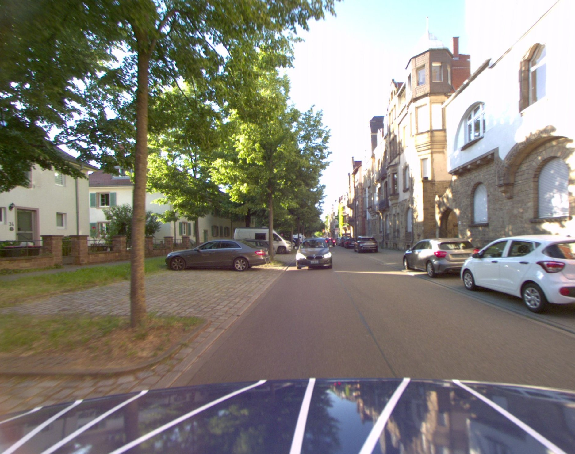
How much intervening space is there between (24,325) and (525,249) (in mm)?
9805

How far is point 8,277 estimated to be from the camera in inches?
459

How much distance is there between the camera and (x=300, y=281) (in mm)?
11011

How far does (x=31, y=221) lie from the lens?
687 inches

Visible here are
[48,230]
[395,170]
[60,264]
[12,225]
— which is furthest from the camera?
[395,170]

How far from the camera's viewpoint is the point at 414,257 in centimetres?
1120

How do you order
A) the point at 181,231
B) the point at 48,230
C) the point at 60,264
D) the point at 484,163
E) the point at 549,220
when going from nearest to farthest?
the point at 549,220 → the point at 484,163 → the point at 60,264 → the point at 48,230 → the point at 181,231

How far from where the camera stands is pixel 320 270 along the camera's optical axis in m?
14.0

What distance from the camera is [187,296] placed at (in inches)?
322

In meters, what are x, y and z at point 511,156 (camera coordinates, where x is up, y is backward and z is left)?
(2.67, -9.87, -8.50)

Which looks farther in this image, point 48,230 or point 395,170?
point 395,170

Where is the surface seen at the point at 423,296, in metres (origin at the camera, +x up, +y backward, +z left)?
(-1.97, -7.54, -3.92)

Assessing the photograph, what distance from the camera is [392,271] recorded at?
13.6 m

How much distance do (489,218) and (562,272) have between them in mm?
8742

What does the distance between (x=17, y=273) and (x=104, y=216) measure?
1736 centimetres

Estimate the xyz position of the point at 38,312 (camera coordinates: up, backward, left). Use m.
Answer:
(-1.92, -6.73, 5.50)

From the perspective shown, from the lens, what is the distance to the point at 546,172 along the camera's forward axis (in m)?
9.05

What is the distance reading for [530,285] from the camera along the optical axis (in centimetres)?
494

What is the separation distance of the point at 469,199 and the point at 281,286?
10992mm

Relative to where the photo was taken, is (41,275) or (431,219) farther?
(431,219)

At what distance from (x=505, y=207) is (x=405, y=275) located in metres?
4.96

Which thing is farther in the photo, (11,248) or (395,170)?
(395,170)

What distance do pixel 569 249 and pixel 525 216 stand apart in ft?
21.2
